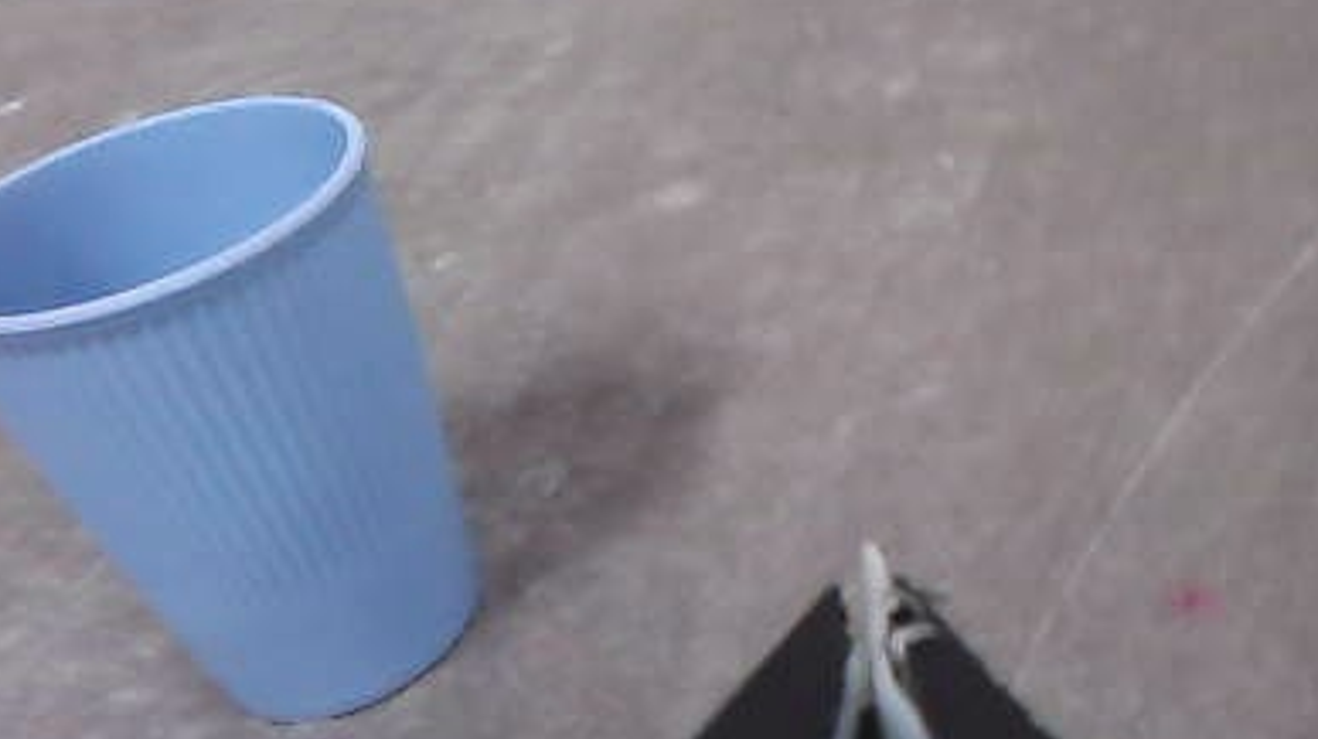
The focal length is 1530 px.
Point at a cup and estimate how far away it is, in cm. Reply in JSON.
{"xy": [168, 301], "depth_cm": 24.8}
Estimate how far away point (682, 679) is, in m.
0.300
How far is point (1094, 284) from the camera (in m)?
0.389
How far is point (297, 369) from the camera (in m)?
0.267
